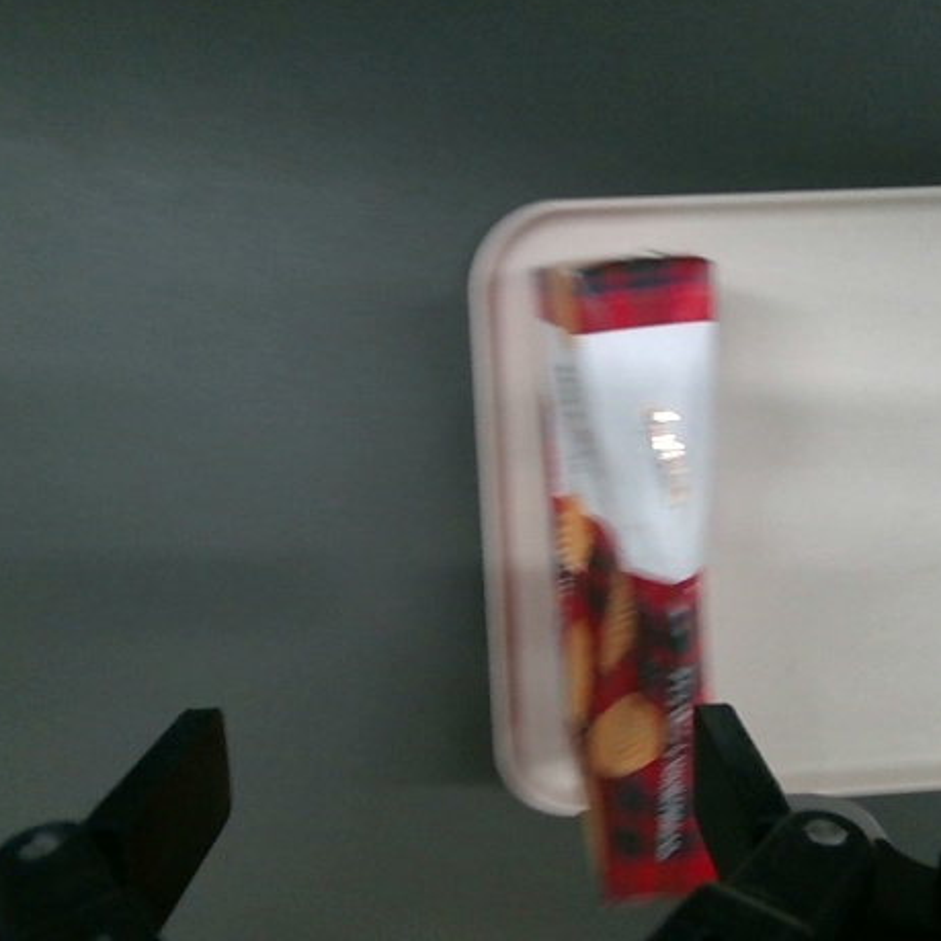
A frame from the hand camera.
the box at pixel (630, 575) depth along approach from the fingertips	80 millimeters
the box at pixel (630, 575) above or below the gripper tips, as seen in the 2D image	above
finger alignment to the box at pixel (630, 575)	49 millimeters to the right; 4 millimeters up
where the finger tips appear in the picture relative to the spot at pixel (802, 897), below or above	above
